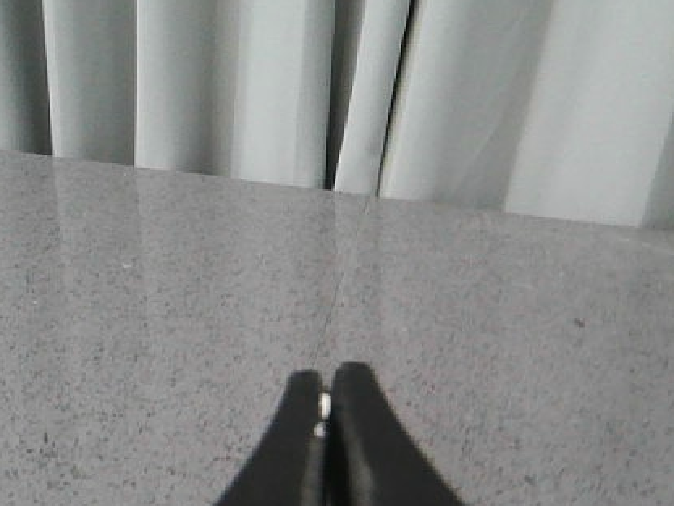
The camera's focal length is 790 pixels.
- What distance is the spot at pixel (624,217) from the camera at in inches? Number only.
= 28.2
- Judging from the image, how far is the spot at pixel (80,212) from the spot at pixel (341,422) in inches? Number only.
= 23.8
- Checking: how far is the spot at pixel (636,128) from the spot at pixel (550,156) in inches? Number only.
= 3.0
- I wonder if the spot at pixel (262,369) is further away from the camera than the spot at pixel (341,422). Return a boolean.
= True
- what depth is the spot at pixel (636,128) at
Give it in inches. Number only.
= 26.8
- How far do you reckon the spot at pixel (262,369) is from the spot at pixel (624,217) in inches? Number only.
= 15.7
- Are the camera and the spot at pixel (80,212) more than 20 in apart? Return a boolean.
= True
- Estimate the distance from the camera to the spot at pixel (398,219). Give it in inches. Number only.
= 27.2
